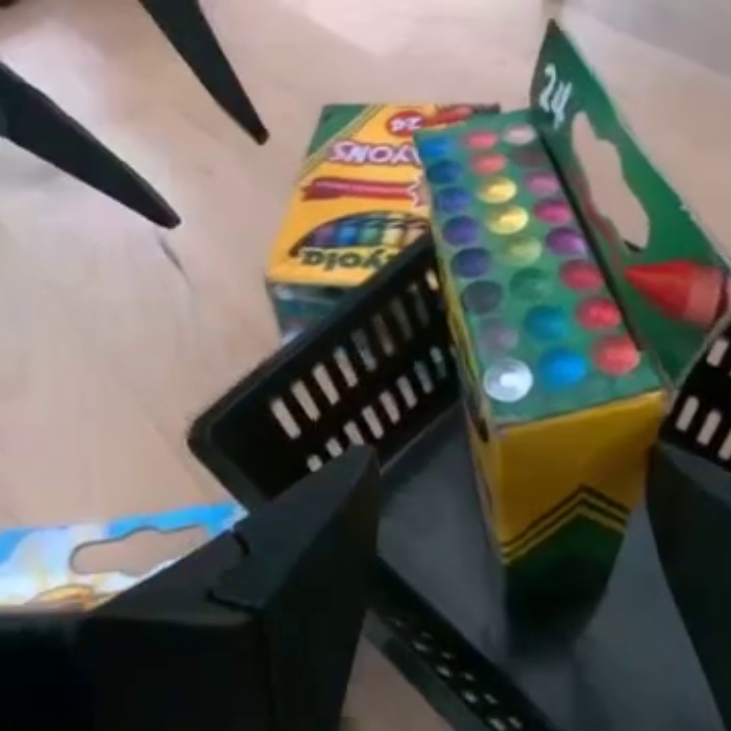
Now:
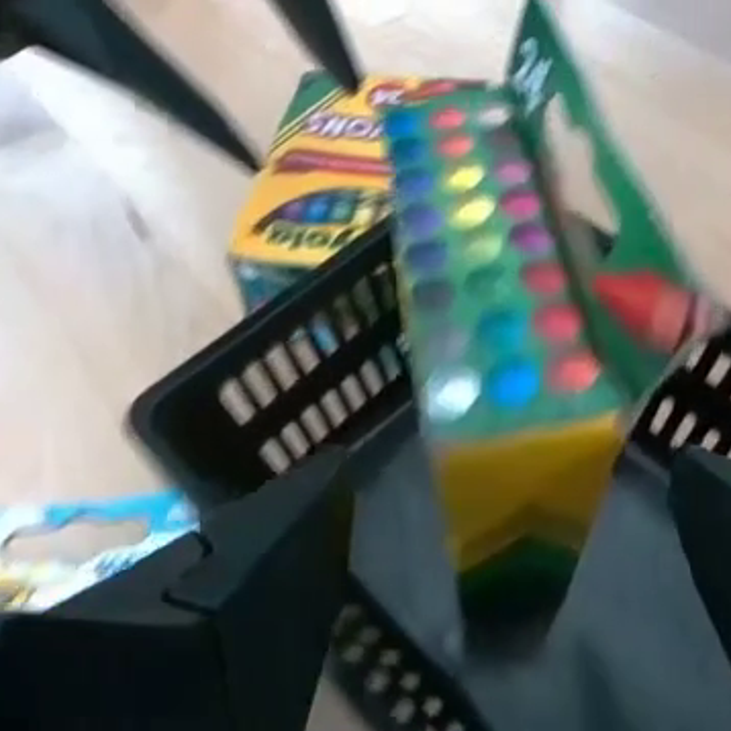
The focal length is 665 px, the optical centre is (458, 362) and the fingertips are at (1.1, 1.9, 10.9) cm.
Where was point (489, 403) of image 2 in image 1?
[542, 388]
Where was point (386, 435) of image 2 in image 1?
[420, 448]
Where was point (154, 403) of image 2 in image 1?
[215, 420]
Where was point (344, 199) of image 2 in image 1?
[373, 221]
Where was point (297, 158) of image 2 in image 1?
[324, 185]
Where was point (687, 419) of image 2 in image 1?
[712, 415]
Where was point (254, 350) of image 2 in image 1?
[302, 367]
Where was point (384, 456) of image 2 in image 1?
[417, 466]
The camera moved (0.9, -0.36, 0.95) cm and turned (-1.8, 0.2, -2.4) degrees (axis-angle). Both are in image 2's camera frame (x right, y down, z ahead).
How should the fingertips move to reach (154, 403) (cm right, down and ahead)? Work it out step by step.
Same point in image 1: (215, 420)
Lens distortion: small
Corrected for the turn = (215, 420) rotated by (1.8, -0.2, 2.4) degrees = (211, 389)
Shift in x = 211 − 154 = 57 px
Pixels from centre = 211 − 458 = -247 px
Depth = (focal length × move right − pixels from centre × move ahead) / shift = (665 × 0.9 − (-247) × 0.95) / 57 = (598.5 − (-234.65)) / 57 = 833.15 / 57 = 14.6 cm
Right of the camera = (x − centre x) × depth / focal length = (154 − 458) × 14.6 / 665 = -6.7 cm
Down from the camera = (y − centre y) × depth / focal length = (403 − 362) × 14.6 / 665 = 0.9 cm
From the fingertips = (right, down, depth) − fingertips = (-6.7, 0.9, 14.6) − (1.1, 1.9, 10.9) = (-7.8, -1.0, 3.7) cm
Between the fingers? no
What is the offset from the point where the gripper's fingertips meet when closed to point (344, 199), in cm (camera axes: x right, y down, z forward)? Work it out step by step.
Same point in image 1: (373, 221)
Lens distortion: small
Corrected for the turn = (373, 221) rotated by (1.8, -0.2, 2.4) degrees = (376, 195)
Shift in x = 376 − 344 = 32 px
Pixels from centre = 376 − 458 = -82 px
Depth = (focal length × move right − pixels from centre × move ahead) / shift = (665 × 0.9 − (-82) × 0.95) / 32 = (598.5 − (-77.9)) / 32 = 676.4 / 32 = 21.1 cm
Right of the camera = (x − centre x) × depth / focal length = (344 − 458) × 21.1 / 665 = -3.6 cm
Down from the camera = (y − centre y) × depth / focal length = (199 − 362) × 21.1 / 665 = -5.2 cm
From the fingertips = (right, down, depth) − fingertips = (-3.6, -5.2, 21.1) − (1.1, 1.9, 10.9) = (-4.7, -7.1, 10.2) cm
Between the fingers? no
